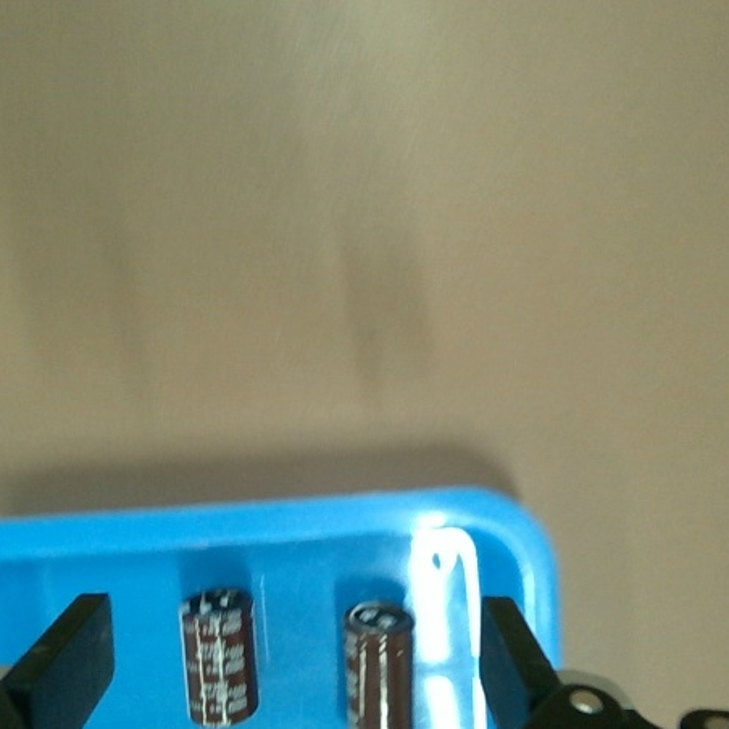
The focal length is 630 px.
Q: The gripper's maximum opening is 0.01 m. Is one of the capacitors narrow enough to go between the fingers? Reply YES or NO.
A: NO.
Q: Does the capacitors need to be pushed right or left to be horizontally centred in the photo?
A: Right.
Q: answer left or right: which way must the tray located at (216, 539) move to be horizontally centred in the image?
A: Right.
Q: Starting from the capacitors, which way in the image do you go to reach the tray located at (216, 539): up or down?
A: Up.
